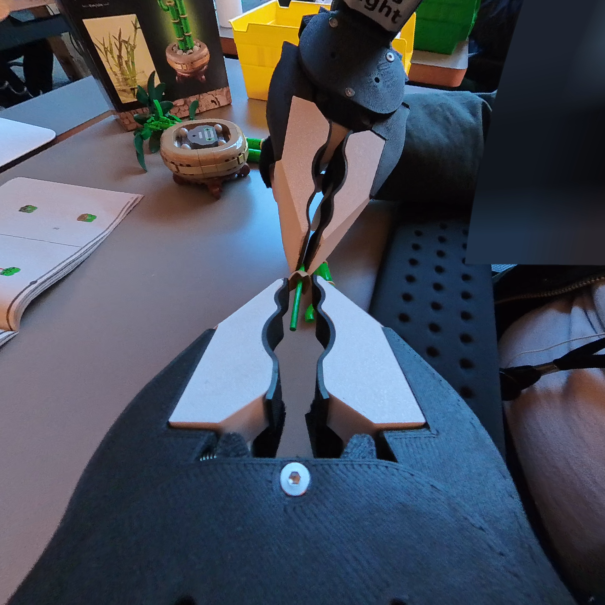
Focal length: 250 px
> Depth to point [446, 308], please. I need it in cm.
about 20.7cm
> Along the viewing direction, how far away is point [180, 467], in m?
about 0.056m
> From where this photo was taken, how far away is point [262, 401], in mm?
about 70mm
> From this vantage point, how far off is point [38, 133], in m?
about 0.387m
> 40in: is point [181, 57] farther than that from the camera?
nope
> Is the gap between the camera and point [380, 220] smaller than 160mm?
nope
